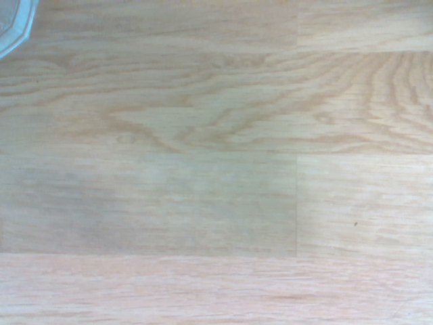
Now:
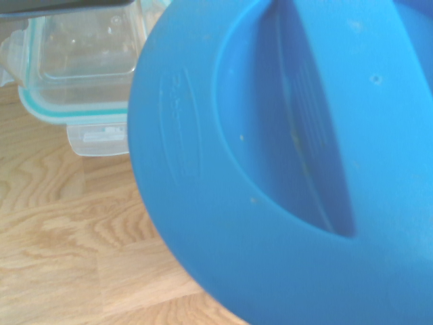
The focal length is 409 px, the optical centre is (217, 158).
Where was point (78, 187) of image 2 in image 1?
out of view
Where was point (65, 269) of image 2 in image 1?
out of view
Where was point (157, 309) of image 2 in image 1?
[380, 60]
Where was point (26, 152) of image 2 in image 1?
out of view
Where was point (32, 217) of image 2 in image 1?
out of view
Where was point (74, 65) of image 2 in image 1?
out of view
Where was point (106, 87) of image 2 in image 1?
out of view
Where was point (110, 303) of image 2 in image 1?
[309, 36]
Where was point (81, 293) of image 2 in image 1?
[267, 10]
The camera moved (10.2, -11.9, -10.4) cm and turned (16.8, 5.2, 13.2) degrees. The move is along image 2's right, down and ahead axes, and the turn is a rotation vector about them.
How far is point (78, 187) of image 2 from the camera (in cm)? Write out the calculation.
Same point in image 1: out of view, so can't triangulate
Depth ≈ 35.1 cm
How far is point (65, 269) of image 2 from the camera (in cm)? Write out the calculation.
Same point in image 1: out of view, so can't triangulate
Depth ≈ 33.0 cm
